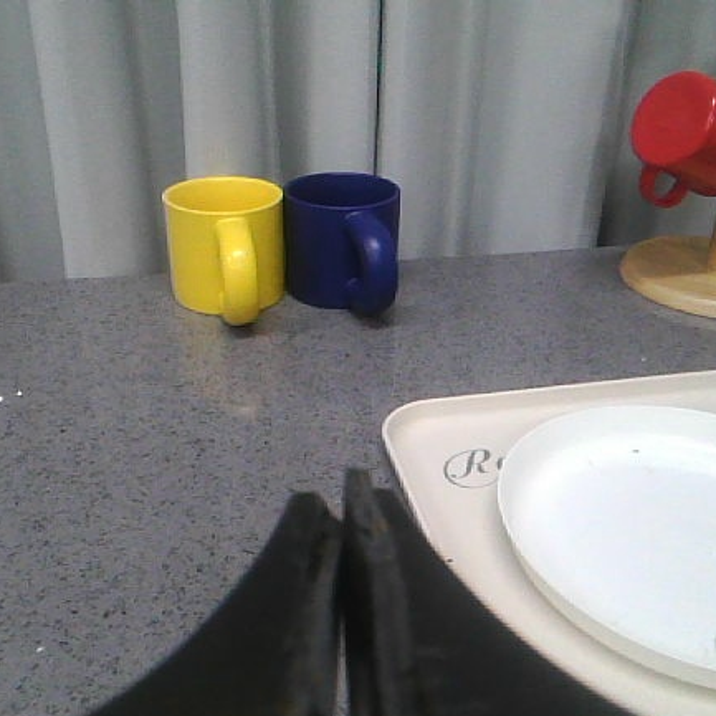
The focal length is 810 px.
**Question:** Suppose the picture is mirrored top-to-bottom. Is the yellow mug at column 222, row 219 then to the left or right of the blue mug at column 343, row 215?
(A) left
(B) right
**Answer:** (A) left

**Question:** To touch the blue mug at column 343, row 215 and then the yellow mug at column 222, row 219, should the gripper travel to the right or left?
(A) right
(B) left
**Answer:** (B) left

